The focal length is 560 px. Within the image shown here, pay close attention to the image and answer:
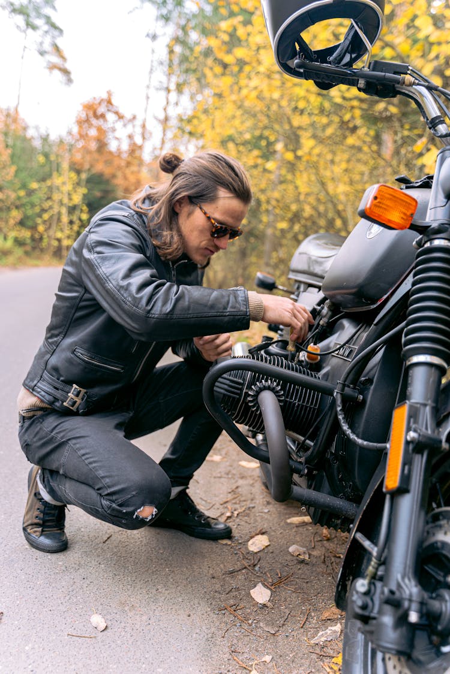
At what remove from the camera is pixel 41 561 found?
215cm

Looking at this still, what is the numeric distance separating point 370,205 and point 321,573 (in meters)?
1.63

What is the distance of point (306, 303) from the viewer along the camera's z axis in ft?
9.05

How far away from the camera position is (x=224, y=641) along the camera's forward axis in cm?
183

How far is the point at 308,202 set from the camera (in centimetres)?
755

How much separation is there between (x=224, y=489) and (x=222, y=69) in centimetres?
635

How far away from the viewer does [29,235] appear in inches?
828

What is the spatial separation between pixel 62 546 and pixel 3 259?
53.3 feet

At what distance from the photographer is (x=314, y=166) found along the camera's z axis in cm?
675

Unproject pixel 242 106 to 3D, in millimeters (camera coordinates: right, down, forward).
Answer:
(248, -3226, 7793)

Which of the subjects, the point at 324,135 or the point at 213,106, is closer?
the point at 324,135

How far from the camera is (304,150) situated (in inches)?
250

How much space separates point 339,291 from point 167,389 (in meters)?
1.05

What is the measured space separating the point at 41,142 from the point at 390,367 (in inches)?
1003

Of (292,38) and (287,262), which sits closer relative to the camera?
(292,38)

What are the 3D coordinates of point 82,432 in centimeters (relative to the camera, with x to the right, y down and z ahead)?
(-55, 37, 215)

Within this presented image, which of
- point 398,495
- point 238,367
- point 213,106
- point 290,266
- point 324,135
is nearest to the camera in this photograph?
point 398,495

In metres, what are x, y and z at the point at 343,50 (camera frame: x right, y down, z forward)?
(0.42, -1.01, 1.96)

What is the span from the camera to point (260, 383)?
1835mm

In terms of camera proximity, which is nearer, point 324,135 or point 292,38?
point 292,38

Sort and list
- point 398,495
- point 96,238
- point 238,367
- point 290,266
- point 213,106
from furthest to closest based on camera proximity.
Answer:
point 213,106, point 290,266, point 96,238, point 238,367, point 398,495

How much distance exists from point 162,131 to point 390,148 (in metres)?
12.3

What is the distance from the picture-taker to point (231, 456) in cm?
369
